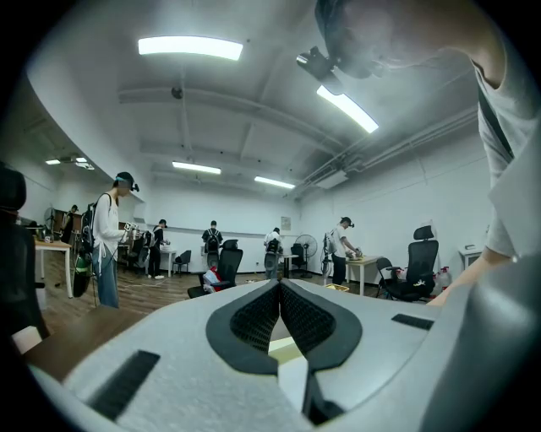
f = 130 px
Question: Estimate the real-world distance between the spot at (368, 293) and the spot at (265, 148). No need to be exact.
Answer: My estimate is 4.1 meters.

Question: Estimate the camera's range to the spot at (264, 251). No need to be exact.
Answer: Maybe 4.6 meters.

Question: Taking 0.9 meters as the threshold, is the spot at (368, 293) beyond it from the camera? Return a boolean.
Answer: true

